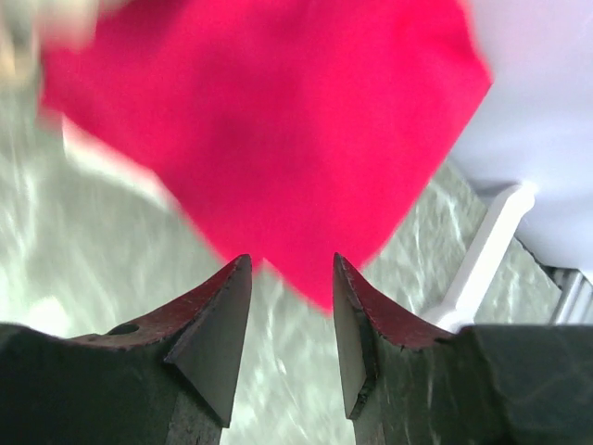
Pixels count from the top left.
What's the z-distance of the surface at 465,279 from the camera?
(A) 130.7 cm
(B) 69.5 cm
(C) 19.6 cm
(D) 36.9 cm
(D)
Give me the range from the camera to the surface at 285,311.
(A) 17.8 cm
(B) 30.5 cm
(B)
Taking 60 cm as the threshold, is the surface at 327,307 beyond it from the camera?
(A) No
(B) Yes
(A)
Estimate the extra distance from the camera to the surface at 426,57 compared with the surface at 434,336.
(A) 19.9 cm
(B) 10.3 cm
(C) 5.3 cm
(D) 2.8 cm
(A)
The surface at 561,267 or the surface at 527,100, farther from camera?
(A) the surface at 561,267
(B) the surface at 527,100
(A)
